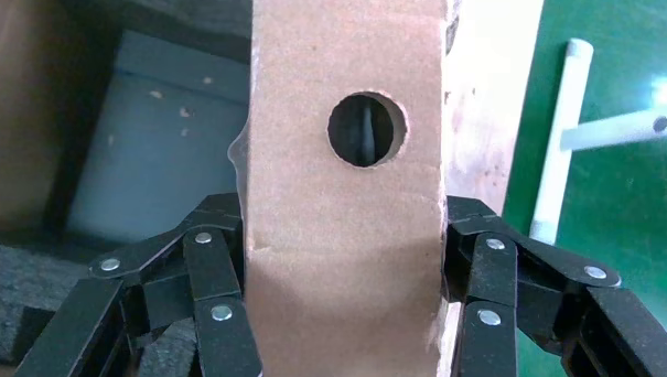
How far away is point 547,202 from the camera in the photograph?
1.16m

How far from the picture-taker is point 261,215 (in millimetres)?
117

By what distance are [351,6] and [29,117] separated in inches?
15.83

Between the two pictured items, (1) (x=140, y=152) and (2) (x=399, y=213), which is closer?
(2) (x=399, y=213)

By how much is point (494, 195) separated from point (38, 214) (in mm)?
902

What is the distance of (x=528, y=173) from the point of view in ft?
3.84

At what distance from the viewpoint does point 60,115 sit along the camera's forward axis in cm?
46.2

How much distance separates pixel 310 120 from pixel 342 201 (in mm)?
21

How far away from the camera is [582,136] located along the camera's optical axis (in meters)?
1.06

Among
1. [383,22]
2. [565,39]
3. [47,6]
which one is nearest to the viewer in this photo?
[383,22]

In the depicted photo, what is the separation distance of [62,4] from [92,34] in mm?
55

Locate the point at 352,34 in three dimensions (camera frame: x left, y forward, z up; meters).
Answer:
(-0.005, 0.117, 0.038)

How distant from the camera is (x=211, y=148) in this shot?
487 millimetres

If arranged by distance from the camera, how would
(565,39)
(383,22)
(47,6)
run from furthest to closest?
(565,39) > (47,6) > (383,22)

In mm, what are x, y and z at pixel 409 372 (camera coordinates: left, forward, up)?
(-19, 123, -46)

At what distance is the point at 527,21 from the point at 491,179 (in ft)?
1.20

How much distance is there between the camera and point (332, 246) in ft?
0.39

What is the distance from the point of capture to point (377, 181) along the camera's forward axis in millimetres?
119

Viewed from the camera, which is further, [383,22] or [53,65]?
[53,65]

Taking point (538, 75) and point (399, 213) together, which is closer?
point (399, 213)

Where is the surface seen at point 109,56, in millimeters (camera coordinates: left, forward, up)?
(221, 459, 130)

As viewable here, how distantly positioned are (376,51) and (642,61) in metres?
1.34

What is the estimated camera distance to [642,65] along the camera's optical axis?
119.4 centimetres
